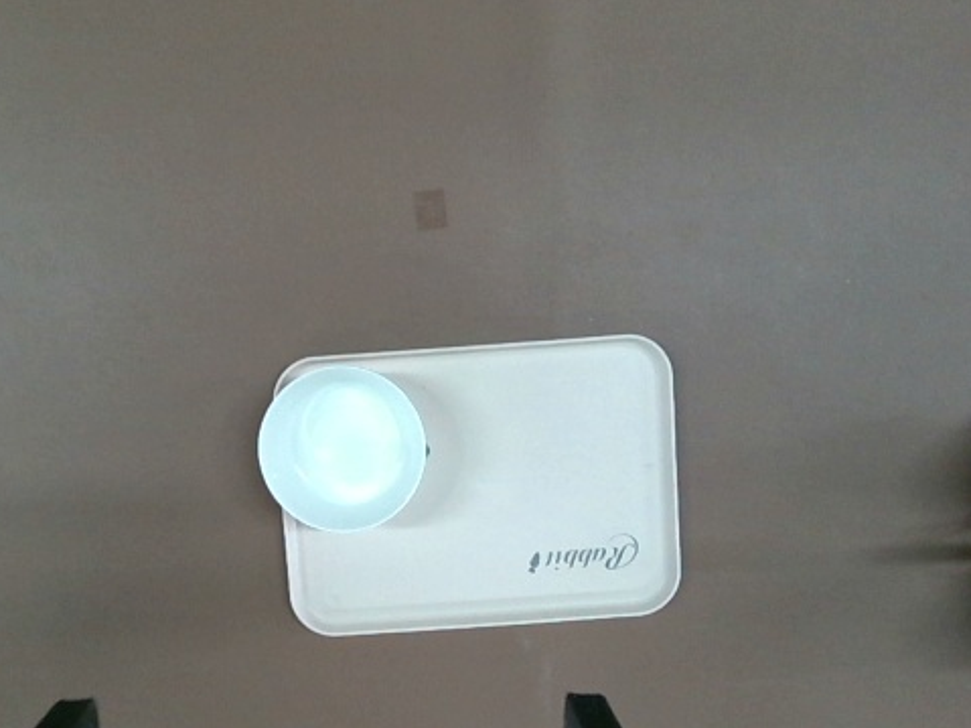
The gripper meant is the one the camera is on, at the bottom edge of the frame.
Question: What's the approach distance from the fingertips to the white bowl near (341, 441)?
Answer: Approximately 0.431 m.

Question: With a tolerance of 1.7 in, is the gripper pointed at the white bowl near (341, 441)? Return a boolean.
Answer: true

